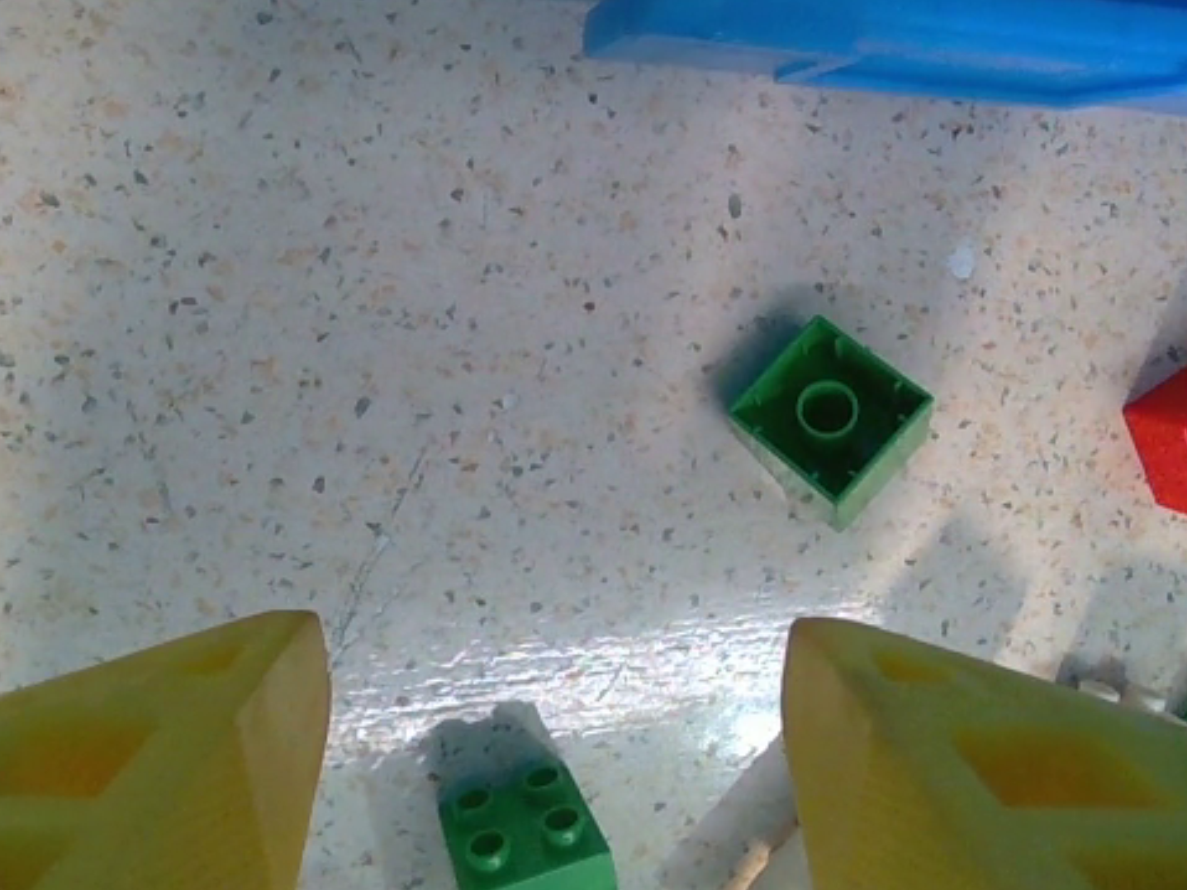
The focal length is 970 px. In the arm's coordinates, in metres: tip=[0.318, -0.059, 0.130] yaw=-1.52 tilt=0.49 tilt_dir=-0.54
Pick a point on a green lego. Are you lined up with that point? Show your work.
Green lego: pixel (529, 839)
Spot straight below the gripper: (399, 435)
Offset right in the picture ≈ 0.024 m
Offset up in the picture ≈ -0.083 m
Picture right, in the arm's axes = (cos(yaw), sin(yaw)) = (cos(-1.52), sin(-1.52)) = (0.051, -0.999)
Picture up, in the arm's axes = (-sin(yaw), cos(yaw)) = (0.999, 0.051)
Move = offset right × picture right + offset up × picture up = 0.024 × (0.051, -0.999) + (-0.083) × (0.999, 0.051) = (-0.082, -0.028) m
Target = tip + move = (0.318, -0.059) + (-0.082, -0.028) = (0.236, -0.087) m
Distance to move = √((-0.082)² + (-0.028)²) = 0.087 m
Lined up (within 0.02 m)? 0.087 ≥ 0.02, so no
